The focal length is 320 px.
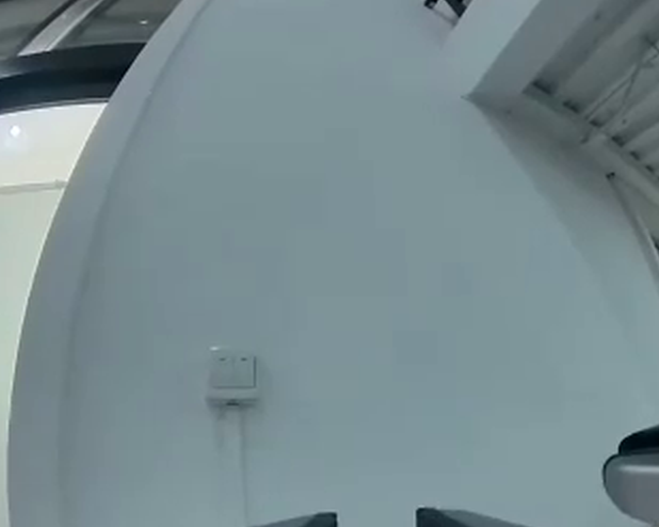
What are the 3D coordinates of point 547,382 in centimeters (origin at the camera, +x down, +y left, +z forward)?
(26.8, -53.7, 64.7)

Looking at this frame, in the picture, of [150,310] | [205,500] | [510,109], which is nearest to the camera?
[205,500]

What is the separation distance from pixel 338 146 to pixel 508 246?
1.763ft

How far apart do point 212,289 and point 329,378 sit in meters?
0.264

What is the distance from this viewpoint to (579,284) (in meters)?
0.886

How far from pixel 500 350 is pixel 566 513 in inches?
16.85

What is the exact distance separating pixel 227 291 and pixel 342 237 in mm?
263

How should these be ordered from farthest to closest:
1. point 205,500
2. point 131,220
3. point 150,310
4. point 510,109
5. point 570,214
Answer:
point 510,109
point 570,214
point 131,220
point 150,310
point 205,500

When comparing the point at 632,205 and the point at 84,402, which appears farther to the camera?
the point at 632,205

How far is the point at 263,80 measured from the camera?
94.2cm

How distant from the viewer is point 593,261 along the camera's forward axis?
3.267 feet

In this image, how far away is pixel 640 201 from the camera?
1672 mm

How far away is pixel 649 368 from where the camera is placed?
829 mm

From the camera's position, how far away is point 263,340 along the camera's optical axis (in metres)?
0.546

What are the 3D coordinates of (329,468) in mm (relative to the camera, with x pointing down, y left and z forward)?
(327, 7, 450)

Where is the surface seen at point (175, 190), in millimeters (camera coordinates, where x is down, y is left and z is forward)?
(-159, 313, 666)

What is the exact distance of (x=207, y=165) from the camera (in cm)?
71.9

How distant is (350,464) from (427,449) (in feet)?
0.499

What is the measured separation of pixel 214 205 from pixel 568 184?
1383 millimetres

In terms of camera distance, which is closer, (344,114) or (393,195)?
(393,195)

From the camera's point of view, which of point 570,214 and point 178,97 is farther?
point 570,214

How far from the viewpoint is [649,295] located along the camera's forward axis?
1085 mm

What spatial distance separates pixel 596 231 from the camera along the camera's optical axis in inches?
44.05
